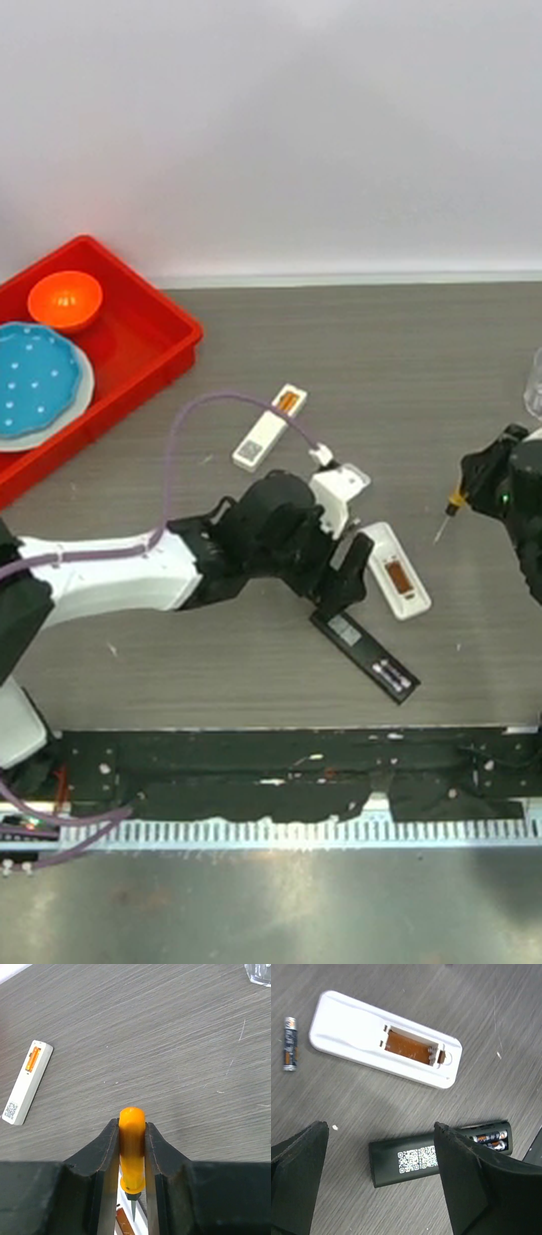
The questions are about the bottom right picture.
Please work out how wide the open white remote @ (x=363, y=1043) is. Give it in inches.

Approximately 1.9 inches

The open white remote @ (x=363, y=1043): how long in inches?

Approximately 5.1 inches

